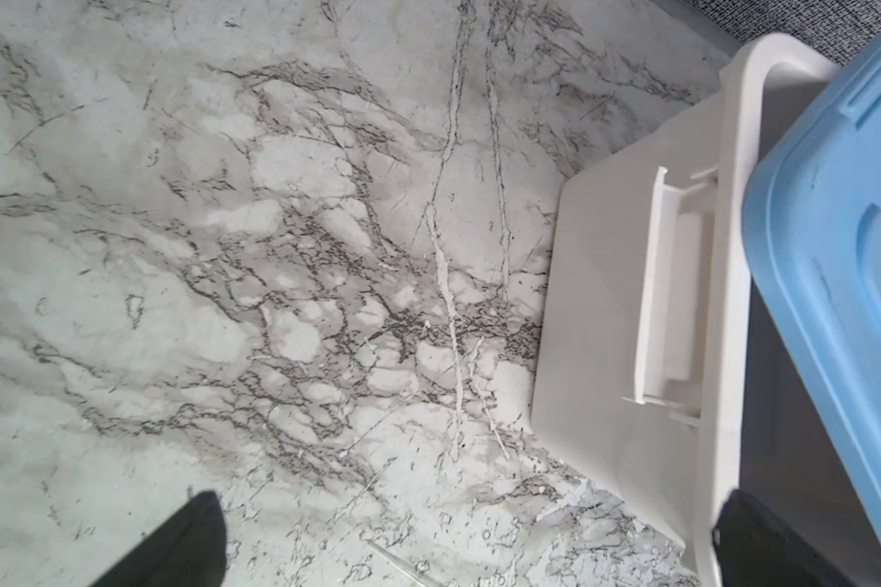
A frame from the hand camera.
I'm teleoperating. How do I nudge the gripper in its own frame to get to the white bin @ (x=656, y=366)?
0.084 meters to the right; 0.056 meters down; 0.107 meters forward
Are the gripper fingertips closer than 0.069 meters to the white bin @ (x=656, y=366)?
no
